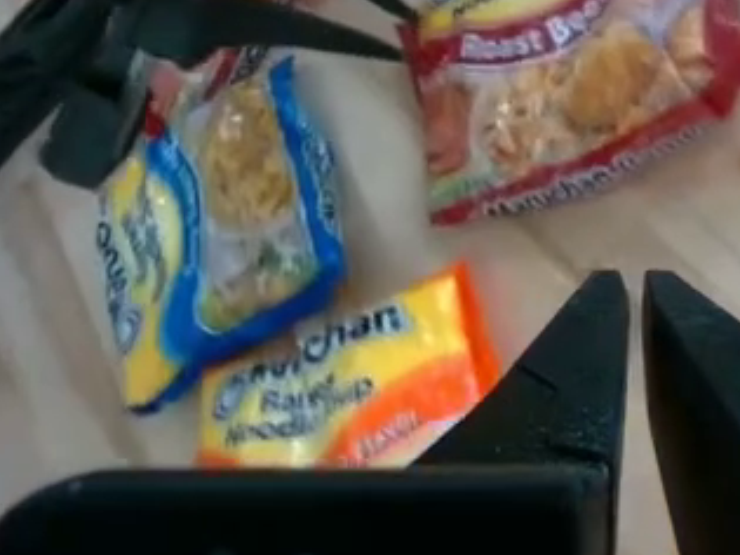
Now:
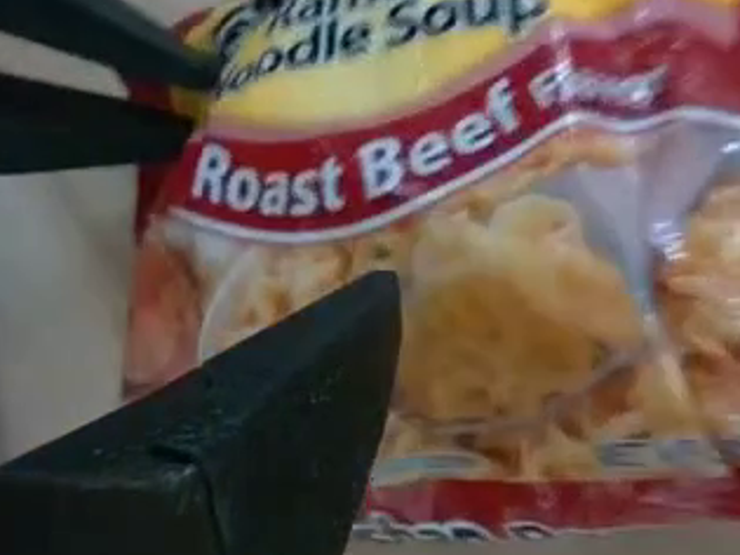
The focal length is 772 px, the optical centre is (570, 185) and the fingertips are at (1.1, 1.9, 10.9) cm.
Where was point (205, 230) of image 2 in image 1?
[470, 70]
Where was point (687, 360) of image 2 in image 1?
[676, 63]
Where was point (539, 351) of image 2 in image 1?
[623, 75]
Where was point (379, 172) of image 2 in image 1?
[557, 31]
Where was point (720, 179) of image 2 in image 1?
[688, 6]
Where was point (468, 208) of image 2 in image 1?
[594, 34]
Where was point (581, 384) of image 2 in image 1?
[639, 82]
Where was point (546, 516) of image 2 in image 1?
[629, 147]
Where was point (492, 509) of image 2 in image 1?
[608, 154]
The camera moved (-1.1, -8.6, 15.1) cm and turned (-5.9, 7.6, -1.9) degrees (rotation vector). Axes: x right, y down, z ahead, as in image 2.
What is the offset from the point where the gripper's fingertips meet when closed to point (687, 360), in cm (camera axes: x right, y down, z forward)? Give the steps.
Match in image 1: (676, 63)
Lens distortion: small
Corrected for the turn = (676, 63) rotated by (5.9, -7.6, 1.9) degrees = (579, -17)
Disparity in y = -17 - 360 = -377 px
Pixels from centre = -17 - 185 = -202 px
Depth = (focal length * move down - pixels from centre * move ahead) / disparity = (772 * (-8.6) - (-202) * 15.1) / (-377) = (-6639.2 - (-3050.2)) / (-377) = -3589 / (-377) = 9.5 cm
Right of the camera = (x - centre x) * depth / focal length = (687 - 570) * 9.5 / 772 = 1.4 cm
Down from the camera = (y - centre y) * depth / focal length = (360 - 185) * 9.5 / 772 = 2.2 cm
Offset = (right, down, depth) - fingertips = (1.4, 2.2, 9.5) - (1.1, 1.9, 10.9) = (0.3, 0.3, -1.4) cm
Would closing now pinch that exact spot? yes
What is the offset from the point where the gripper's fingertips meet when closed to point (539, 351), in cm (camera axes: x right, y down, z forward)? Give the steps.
Match in image 1: (623, 75)
Lens distortion: small
Corrected for the turn = (623, 75) rotated by (5.9, -7.6, 1.9) degrees = (525, -7)
Disparity in y = -7 - 351 = -358 px
Pixels from centre = -7 - 185 = -192 px
Depth = (focal length * move down - pixels from centre * move ahead) / disparity = (772 * (-8.6) - (-192) * 15.1) / (-358) = (-6639.2 - (-2899.2)) / (-358) = -3740 / (-358) = 10.4 cm
Right of the camera = (x - centre x) * depth / focal length = (539 - 570) * 10.4 / 772 = -0.4 cm
Down from the camera = (y - centre y) * depth / focal length = (351 - 185) * 10.4 / 772 = 2.2 cm
Offset = (right, down, depth) - fingertips = (-0.4, 2.2, 10.4) - (1.1, 1.9, 10.9) = (-1.5, 0.3, -0.5) cm
Would closing now pinch that exact spot? yes
